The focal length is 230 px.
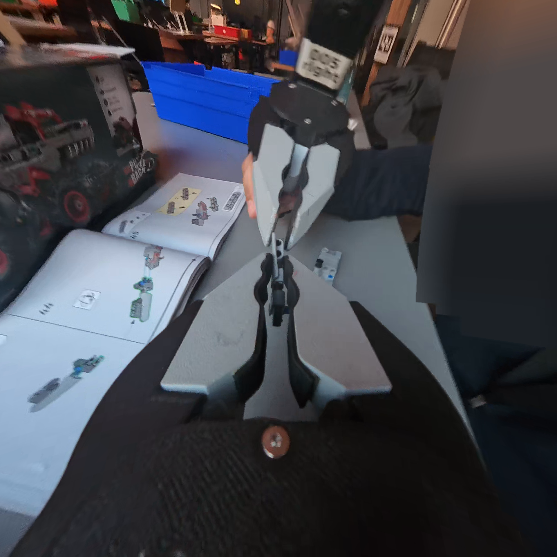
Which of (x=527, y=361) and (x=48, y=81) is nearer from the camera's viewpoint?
(x=48, y=81)

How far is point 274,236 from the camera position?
146 mm

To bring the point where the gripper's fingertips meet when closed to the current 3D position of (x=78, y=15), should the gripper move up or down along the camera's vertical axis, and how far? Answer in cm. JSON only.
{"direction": "up", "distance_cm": 314.2}

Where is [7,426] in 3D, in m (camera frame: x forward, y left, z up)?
(0.134, 0.156, -0.085)

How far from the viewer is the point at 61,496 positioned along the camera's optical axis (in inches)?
1.78

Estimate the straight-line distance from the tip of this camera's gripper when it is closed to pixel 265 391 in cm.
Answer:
9.9

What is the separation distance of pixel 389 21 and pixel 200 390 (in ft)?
12.944

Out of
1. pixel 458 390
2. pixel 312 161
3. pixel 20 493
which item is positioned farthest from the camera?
pixel 458 390

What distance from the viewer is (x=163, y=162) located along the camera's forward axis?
410 mm

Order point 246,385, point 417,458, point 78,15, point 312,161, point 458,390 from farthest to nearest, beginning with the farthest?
1. point 78,15
2. point 458,390
3. point 312,161
4. point 246,385
5. point 417,458

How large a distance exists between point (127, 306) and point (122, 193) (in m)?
0.181

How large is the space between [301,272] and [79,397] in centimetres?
16.1

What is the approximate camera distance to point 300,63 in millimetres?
194

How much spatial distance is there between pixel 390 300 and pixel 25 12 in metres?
5.233

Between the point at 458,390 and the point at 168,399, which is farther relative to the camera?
the point at 458,390

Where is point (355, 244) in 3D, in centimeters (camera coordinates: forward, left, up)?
(31.1, -10.2, 4.5)

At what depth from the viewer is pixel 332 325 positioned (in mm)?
83

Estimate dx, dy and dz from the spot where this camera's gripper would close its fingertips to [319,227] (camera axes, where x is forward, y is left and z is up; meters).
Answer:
(0.178, -0.058, 0.057)

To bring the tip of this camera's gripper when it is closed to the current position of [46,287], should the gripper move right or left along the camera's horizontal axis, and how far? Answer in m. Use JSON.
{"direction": "left", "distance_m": 0.191}

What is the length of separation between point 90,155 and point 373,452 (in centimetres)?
32.1

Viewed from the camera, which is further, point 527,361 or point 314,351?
point 527,361

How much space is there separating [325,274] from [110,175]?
26.6 centimetres

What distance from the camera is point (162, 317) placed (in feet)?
0.599

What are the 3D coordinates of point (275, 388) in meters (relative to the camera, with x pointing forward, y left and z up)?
(0.172, 0.002, -0.081)

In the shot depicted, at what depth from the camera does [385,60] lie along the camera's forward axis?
2.560 meters

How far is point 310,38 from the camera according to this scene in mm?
172

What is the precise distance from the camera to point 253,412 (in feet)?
0.523
